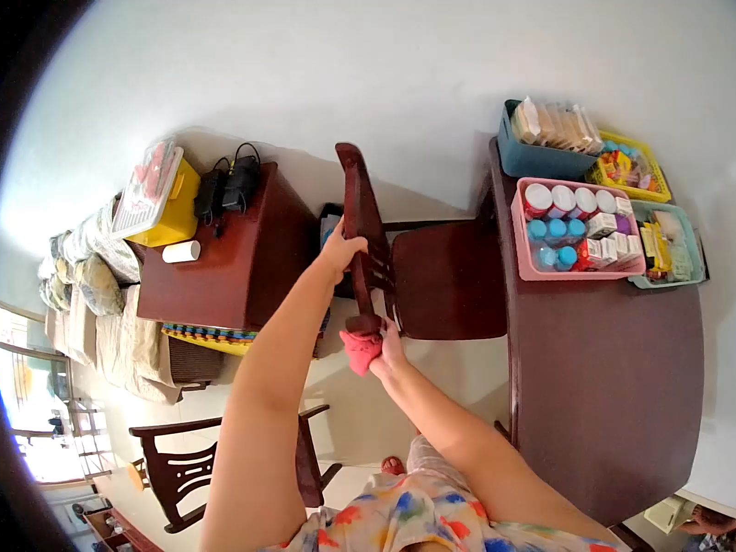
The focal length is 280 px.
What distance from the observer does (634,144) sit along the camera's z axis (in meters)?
0.521

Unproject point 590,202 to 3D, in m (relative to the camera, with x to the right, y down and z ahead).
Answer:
(0.518, -0.186, 0.503)

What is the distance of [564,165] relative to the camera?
0.594 m

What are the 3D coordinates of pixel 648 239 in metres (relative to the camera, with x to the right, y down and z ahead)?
(0.727, -0.108, 0.460)

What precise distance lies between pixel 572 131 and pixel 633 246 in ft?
1.065

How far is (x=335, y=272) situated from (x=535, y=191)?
1.524 ft

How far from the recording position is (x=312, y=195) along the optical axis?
1100 millimetres

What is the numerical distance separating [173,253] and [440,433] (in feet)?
3.286

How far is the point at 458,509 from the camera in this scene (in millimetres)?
235

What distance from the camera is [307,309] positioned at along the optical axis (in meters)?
0.406

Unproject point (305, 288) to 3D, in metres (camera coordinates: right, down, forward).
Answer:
(-0.095, 0.018, 0.420)

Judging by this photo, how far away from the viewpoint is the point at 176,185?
0.730 metres

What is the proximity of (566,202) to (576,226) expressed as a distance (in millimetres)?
74

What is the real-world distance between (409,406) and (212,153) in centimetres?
98.7

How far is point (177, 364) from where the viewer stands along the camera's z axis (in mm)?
1078

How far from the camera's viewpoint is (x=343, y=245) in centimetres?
49.3

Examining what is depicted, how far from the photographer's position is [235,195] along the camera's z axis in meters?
0.808
